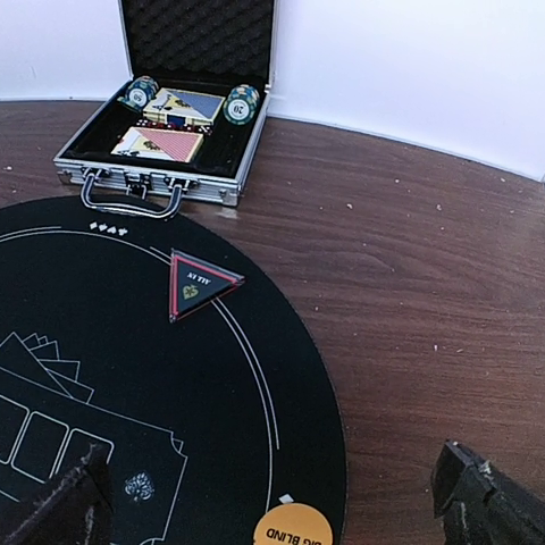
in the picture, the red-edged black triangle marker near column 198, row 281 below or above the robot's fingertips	above
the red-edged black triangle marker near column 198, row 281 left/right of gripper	left
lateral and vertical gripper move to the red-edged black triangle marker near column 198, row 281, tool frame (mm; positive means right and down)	-60, 45
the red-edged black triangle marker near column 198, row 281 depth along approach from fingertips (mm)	216
